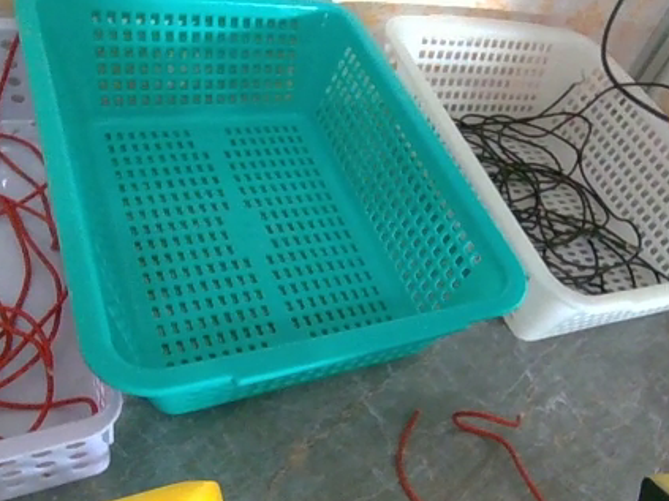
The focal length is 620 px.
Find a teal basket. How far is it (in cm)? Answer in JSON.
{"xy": [271, 223], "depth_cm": 50.4}
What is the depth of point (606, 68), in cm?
64.8
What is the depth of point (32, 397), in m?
0.361
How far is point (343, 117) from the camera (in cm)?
55.1
